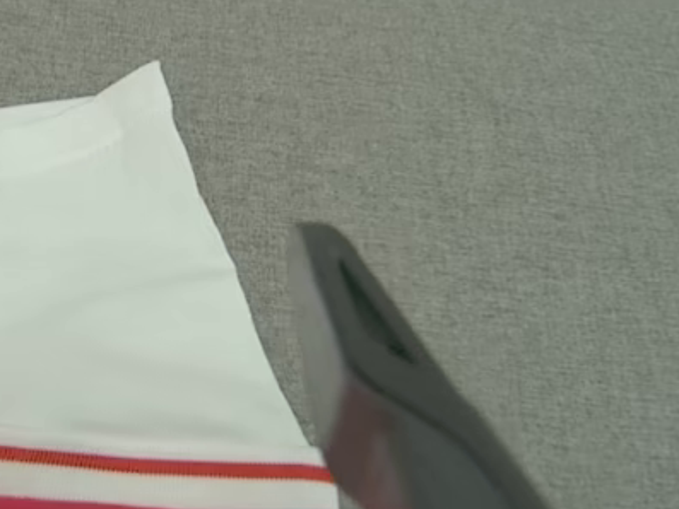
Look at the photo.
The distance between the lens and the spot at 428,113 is 296 millimetres.
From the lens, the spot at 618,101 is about 331 millimetres away.
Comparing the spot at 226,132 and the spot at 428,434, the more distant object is the spot at 226,132.
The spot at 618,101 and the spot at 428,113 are 75 millimetres apart.
